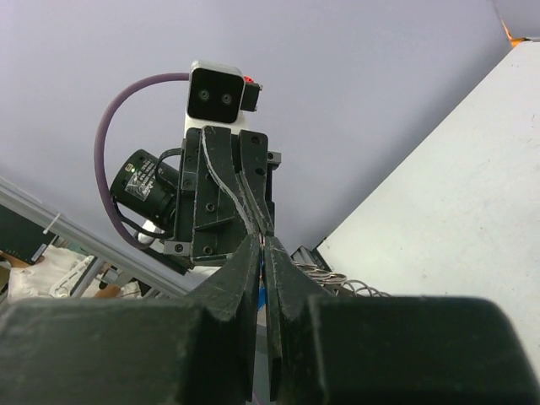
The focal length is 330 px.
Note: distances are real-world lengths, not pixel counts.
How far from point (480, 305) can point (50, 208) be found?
2.745 feet

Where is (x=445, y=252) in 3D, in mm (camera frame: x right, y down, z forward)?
(328, 95, 613)

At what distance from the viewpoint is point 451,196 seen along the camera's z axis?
2.220 ft

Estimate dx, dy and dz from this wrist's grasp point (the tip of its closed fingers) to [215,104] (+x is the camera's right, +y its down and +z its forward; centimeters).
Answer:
(-4.1, -9.9, 12.5)

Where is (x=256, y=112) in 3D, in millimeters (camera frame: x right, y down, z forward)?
(-26, -203, 760)

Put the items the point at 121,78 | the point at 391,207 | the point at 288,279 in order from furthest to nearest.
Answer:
the point at 391,207 → the point at 121,78 → the point at 288,279

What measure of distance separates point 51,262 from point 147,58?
1449 millimetres

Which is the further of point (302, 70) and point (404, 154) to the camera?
point (404, 154)

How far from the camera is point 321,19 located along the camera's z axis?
2.344 ft

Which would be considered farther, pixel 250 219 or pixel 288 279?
pixel 250 219

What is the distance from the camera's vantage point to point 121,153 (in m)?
0.72

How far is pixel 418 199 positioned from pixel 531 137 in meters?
0.23

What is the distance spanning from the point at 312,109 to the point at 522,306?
553 mm

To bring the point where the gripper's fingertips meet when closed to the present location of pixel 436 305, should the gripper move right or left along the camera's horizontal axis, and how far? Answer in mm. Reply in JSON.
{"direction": "right", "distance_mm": 20}

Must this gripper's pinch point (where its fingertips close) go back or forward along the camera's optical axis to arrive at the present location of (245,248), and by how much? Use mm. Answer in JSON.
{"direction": "back", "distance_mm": 25}

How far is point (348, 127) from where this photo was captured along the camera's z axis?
2.720 ft

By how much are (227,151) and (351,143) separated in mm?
663

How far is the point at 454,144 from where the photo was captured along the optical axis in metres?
0.76

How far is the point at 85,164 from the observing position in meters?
0.71

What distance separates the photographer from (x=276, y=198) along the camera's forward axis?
0.86m

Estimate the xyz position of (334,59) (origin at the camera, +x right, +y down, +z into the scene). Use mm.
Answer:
(151, -324, 754)

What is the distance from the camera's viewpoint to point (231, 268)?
10.2 centimetres

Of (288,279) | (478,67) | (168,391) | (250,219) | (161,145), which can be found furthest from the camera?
(478,67)

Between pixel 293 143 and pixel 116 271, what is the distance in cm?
65.7

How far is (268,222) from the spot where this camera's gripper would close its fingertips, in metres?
0.03

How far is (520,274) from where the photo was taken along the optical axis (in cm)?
49.9

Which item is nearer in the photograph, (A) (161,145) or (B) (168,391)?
(B) (168,391)
